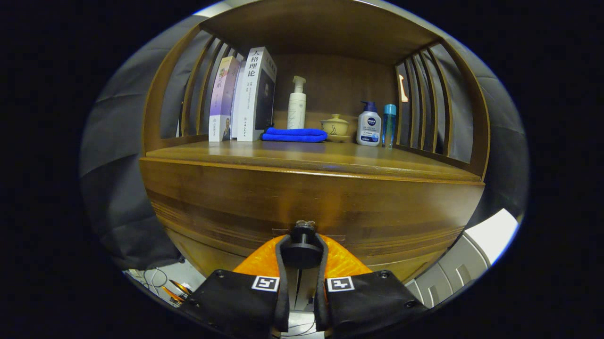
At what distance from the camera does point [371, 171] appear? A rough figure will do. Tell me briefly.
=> I'd estimate 12 centimetres.
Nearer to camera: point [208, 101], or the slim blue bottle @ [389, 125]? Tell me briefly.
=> Point [208, 101], by the look of it.
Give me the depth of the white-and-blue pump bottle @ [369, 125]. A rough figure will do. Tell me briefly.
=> The camera is 35 centimetres from the white-and-blue pump bottle @ [369, 125].
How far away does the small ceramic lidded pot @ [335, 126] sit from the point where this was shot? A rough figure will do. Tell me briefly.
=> About 35 centimetres.
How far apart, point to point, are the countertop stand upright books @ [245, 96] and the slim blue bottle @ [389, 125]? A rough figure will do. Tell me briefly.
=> roughly 36 centimetres
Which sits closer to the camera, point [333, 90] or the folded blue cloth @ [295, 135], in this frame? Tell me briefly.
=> The folded blue cloth @ [295, 135], I think.
